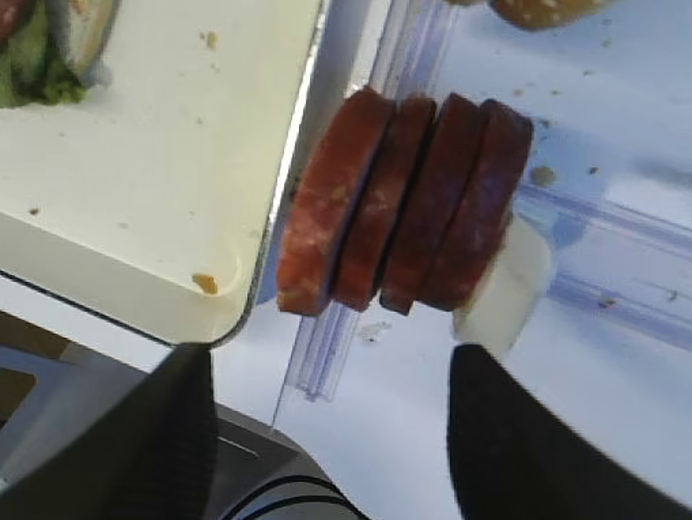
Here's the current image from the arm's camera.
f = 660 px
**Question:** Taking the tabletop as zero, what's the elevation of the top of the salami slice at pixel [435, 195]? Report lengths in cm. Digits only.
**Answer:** 5.8

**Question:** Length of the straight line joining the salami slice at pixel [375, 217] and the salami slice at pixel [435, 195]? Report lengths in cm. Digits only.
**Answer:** 1.6

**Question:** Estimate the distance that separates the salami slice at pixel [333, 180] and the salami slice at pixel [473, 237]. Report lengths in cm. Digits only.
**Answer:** 3.9

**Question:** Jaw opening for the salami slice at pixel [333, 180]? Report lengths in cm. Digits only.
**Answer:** 1.4

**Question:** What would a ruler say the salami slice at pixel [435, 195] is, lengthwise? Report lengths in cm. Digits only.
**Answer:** 6.0

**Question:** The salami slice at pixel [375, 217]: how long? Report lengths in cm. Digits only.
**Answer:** 5.8

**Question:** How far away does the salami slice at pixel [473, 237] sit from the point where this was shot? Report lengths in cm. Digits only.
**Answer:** 16.7

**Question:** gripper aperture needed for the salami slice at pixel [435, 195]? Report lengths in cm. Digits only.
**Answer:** 1.1

